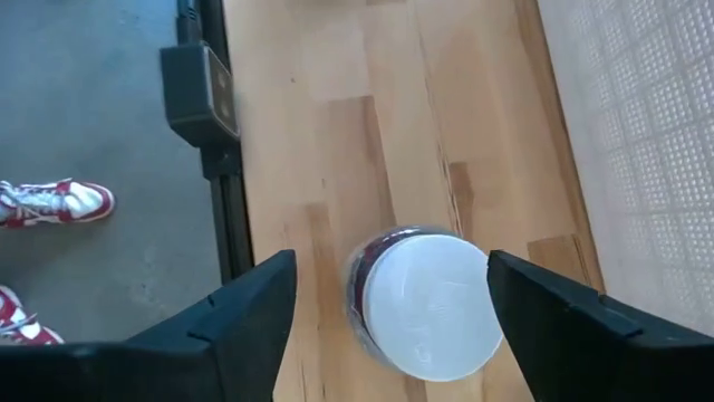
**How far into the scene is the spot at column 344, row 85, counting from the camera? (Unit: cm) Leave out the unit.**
25.0

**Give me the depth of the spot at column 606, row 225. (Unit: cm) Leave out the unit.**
23.4

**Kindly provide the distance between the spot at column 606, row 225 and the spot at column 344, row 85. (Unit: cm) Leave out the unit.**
19.6

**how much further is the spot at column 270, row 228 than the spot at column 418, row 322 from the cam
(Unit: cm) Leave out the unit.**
10.1

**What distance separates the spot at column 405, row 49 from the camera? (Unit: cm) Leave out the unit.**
25.8

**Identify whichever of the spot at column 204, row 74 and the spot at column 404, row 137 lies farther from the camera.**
spot at column 404, row 137

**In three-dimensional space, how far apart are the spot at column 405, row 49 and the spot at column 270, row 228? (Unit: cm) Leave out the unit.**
15.5

